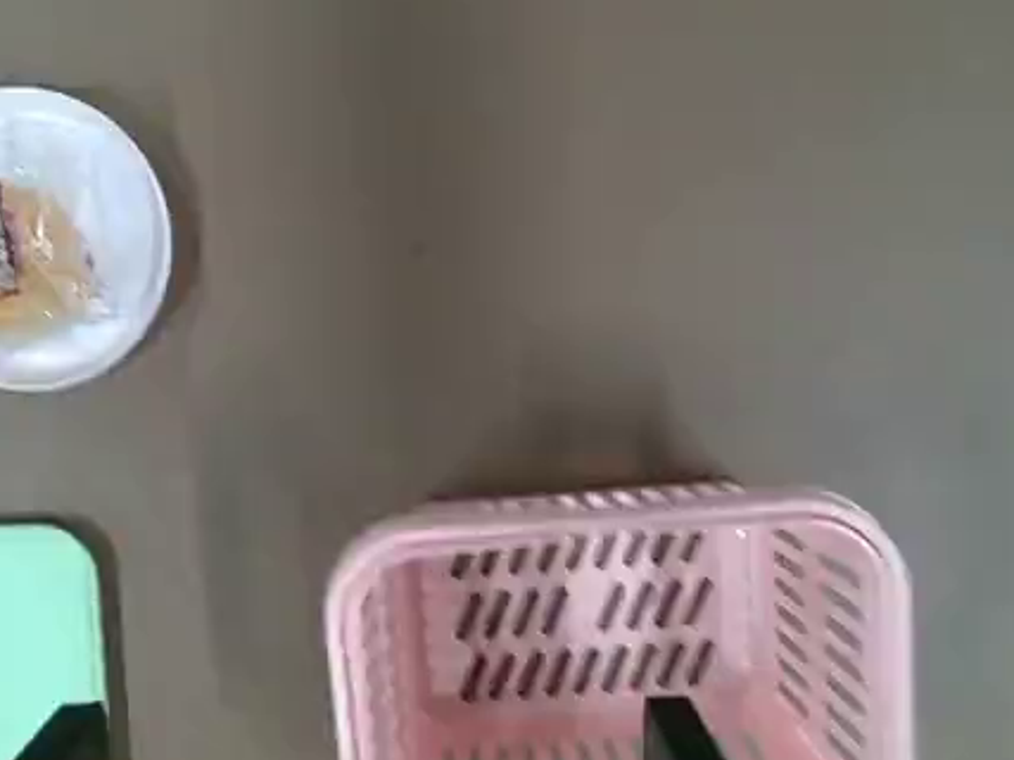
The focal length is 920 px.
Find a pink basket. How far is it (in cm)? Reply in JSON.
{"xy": [504, 632], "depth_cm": 59.3}
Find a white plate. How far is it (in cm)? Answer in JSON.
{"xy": [39, 134], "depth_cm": 56.9}
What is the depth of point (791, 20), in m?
0.545
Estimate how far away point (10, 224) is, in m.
0.493
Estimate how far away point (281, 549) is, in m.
0.593
